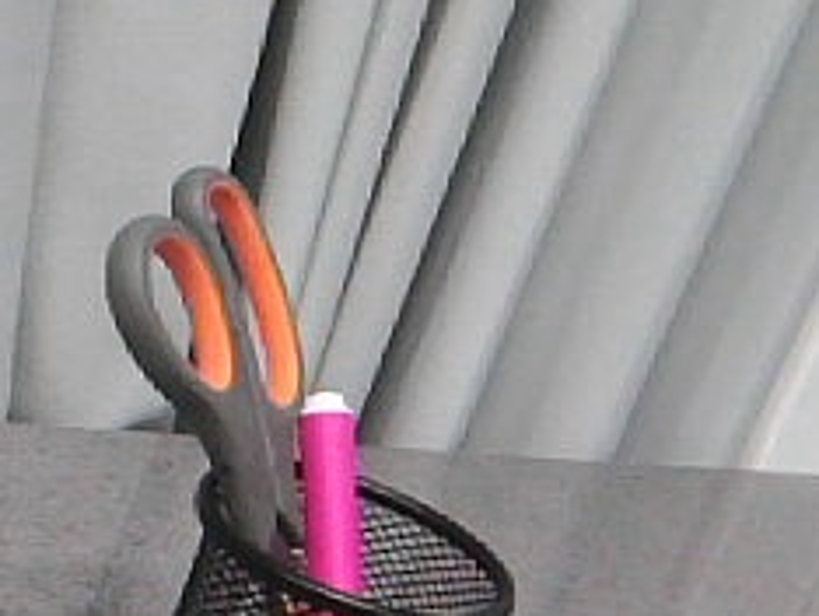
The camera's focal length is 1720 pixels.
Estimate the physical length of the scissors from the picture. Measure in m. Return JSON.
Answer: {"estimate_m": 0.086}
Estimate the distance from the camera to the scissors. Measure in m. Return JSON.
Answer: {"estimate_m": 0.429}
